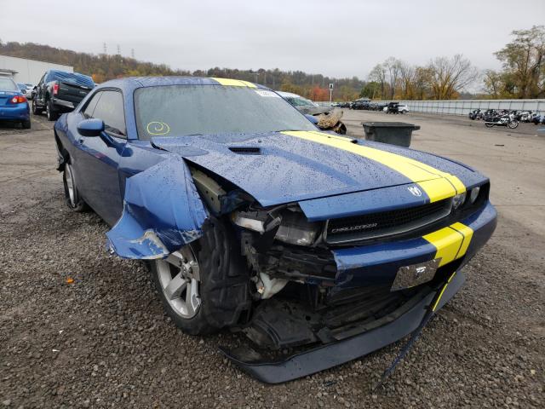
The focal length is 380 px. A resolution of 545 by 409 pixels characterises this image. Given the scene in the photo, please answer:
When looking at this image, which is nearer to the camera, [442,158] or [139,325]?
[139,325]

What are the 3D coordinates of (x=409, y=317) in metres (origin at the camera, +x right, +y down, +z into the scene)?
(0.71, 0.59, 2.01)

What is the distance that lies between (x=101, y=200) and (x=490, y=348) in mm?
2776

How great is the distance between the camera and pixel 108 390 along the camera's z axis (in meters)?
1.73

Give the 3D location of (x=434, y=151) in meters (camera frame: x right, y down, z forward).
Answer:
(4.50, -1.48, 10.64)

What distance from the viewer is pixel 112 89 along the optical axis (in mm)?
3186

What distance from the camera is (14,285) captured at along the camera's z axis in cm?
261

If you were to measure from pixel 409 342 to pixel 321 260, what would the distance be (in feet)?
2.35

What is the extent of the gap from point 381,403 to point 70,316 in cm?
179

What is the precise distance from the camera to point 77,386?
1750 mm

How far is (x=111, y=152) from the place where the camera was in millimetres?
2613

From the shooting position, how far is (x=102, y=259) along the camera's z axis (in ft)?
9.92

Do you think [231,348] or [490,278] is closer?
[231,348]

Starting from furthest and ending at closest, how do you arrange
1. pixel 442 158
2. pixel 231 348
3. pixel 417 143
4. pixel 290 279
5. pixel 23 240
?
pixel 417 143 → pixel 23 240 → pixel 442 158 → pixel 231 348 → pixel 290 279

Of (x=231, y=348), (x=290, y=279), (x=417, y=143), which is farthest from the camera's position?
(x=417, y=143)

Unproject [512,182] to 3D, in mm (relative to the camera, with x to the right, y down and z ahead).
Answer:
(4118, -373, 6594)

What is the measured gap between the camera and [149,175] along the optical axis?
1880 mm

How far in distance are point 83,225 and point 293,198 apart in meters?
2.94

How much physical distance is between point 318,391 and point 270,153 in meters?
1.22

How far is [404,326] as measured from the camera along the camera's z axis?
197 cm

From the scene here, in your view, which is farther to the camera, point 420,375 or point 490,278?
point 490,278

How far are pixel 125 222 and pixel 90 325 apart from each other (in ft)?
2.25

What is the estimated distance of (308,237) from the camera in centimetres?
162
